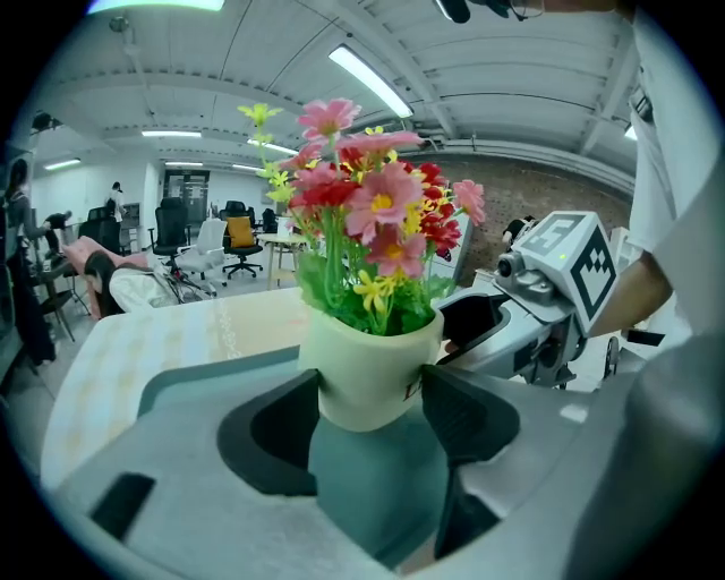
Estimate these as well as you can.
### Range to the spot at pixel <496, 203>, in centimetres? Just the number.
177.1

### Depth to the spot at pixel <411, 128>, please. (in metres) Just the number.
1.772

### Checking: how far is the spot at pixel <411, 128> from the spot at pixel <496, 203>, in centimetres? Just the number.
148.6

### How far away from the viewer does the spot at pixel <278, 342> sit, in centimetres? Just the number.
23.0

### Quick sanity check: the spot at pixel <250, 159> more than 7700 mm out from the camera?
no

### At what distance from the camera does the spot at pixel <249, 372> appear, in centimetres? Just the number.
15.9

